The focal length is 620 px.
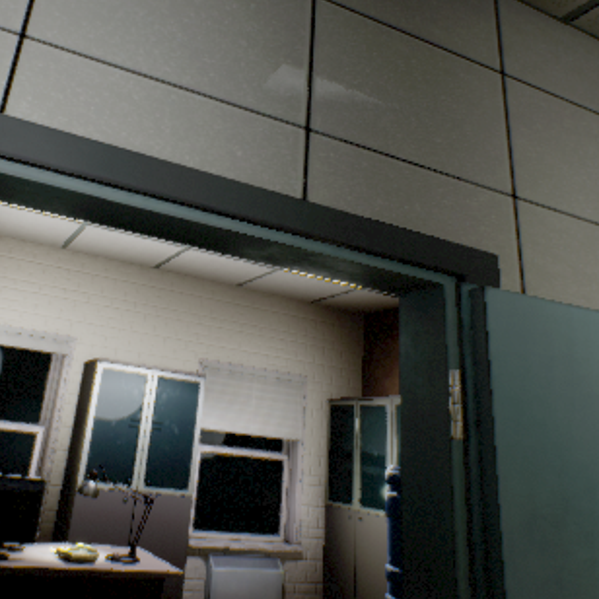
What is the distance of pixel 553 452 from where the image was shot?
1.86 m

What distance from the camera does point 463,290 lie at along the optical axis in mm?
1913

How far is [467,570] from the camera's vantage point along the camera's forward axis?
1.78 m

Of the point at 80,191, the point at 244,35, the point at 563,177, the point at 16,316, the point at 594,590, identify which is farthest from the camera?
the point at 16,316

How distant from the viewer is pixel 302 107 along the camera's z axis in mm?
1758

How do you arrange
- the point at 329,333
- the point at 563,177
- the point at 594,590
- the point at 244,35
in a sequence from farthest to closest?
the point at 329,333
the point at 563,177
the point at 594,590
the point at 244,35

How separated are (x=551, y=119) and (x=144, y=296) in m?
5.01

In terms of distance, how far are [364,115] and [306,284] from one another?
16.5 feet

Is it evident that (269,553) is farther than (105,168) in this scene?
Yes

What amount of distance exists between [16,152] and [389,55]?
126 cm

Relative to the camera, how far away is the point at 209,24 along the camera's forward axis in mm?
1631

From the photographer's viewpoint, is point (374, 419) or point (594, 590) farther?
point (374, 419)

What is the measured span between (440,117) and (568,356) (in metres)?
0.81

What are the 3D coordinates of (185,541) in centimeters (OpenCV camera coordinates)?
(-105, 208, 594)

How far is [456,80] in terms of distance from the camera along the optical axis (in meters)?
2.14

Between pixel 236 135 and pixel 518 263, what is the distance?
3.41ft

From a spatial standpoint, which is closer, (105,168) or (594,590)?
(105,168)

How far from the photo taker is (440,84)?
209cm

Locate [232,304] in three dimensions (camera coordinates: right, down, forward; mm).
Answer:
(-789, 18, 7158)

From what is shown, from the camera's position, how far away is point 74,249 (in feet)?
20.3

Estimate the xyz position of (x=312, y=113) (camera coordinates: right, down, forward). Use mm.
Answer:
(35, -547, 1774)

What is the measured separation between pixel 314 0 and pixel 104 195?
3.22ft

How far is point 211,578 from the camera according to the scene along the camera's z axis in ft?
21.2
